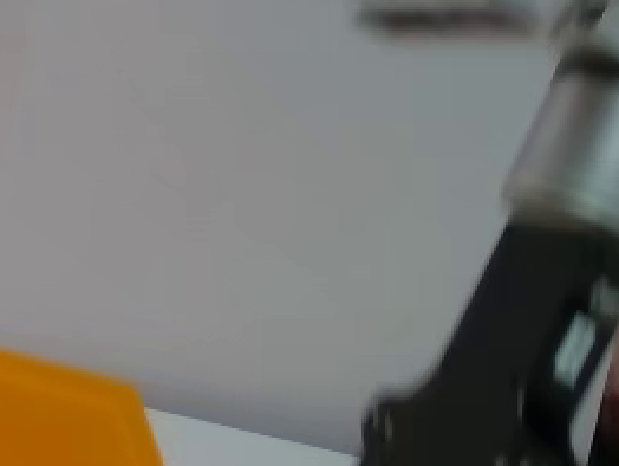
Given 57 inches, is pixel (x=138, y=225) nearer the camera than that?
Yes.
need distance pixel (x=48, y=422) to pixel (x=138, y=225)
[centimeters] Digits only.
35.3
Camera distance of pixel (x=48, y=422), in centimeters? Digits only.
49.1
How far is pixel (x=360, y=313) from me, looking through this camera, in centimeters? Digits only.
82.4
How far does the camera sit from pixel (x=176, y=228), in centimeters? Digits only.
83.3
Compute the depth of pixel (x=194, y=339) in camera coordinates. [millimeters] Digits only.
843
